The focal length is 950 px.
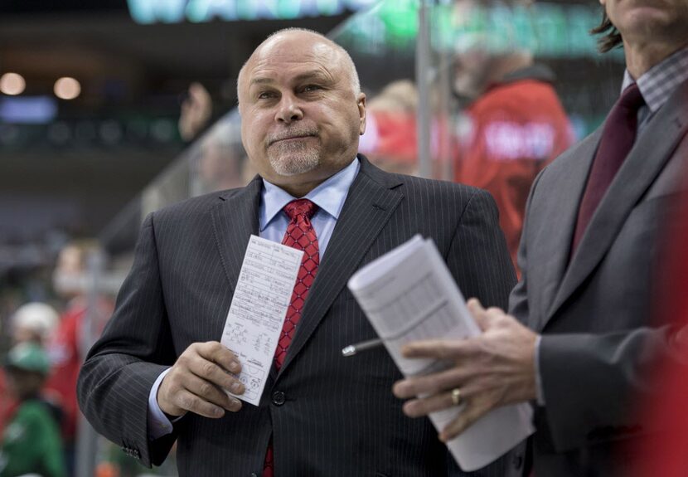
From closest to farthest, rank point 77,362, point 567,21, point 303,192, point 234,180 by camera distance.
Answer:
point 303,192 → point 567,21 → point 234,180 → point 77,362

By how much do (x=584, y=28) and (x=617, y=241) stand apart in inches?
48.6

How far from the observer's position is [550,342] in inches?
49.3

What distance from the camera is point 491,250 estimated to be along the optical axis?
1884 mm

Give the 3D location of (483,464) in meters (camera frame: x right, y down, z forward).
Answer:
(0.19, 0.31, 1.31)

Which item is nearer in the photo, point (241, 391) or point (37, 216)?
point (241, 391)

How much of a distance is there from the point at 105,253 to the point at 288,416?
164 inches

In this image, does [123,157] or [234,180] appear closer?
[234,180]

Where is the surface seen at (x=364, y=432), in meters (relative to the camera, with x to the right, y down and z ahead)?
(0.04, 0.36, 1.77)

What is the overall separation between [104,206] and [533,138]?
16205 millimetres

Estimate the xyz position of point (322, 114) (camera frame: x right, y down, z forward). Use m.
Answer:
(-0.05, -0.25, 1.96)

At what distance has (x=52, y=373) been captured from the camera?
6629mm

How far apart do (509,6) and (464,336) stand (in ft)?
5.51

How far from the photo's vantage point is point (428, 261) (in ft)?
4.07

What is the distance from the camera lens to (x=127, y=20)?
15070mm

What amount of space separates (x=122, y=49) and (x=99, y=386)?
16.5 metres

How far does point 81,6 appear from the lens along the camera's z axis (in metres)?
14.2

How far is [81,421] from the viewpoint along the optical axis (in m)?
5.82

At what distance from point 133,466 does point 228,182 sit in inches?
75.1

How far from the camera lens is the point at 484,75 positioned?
9.04 ft

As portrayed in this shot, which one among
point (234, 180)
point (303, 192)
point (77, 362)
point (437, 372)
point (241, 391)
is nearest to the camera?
point (437, 372)

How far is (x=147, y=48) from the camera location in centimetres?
1756

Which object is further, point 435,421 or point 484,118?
point 484,118
